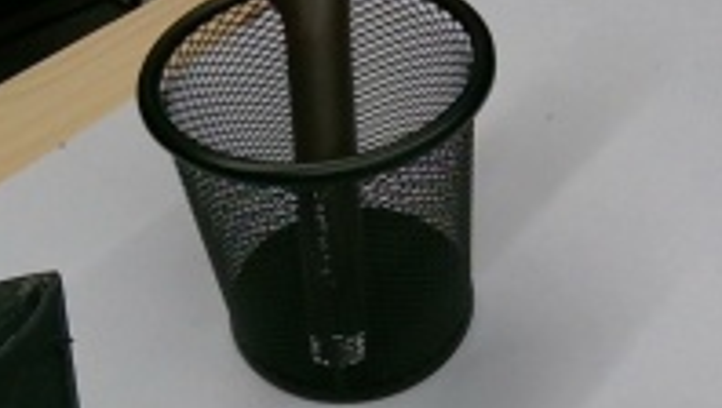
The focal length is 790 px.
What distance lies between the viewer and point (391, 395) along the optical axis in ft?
0.80

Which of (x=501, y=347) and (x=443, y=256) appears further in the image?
(x=501, y=347)

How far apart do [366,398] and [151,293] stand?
9.2 cm

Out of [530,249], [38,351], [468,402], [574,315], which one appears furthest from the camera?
[530,249]

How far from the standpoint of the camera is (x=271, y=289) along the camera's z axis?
0.21 m

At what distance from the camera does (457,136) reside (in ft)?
0.62

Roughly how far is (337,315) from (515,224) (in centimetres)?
10.3

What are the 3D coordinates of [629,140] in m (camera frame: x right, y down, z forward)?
(0.110, -0.026, 0.323)

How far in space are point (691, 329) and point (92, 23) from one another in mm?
1545

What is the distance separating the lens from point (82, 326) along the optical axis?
277 mm

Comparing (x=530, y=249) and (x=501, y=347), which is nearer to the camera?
(x=501, y=347)

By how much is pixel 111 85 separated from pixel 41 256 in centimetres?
13.9

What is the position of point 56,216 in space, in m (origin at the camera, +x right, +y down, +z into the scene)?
(-0.119, 0.006, 0.319)

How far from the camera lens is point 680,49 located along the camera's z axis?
36.6 centimetres

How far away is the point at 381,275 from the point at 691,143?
17.4cm

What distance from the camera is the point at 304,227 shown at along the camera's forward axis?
0.19m

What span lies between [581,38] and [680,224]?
0.416ft

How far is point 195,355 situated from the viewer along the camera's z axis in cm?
26.2

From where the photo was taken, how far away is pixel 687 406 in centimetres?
23.0

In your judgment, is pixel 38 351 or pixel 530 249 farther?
pixel 530 249

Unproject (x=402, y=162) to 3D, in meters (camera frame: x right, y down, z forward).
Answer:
(0.010, -0.009, 0.178)

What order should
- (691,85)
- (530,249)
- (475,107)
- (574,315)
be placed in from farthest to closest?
(691,85)
(530,249)
(574,315)
(475,107)

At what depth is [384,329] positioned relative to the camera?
0.736ft
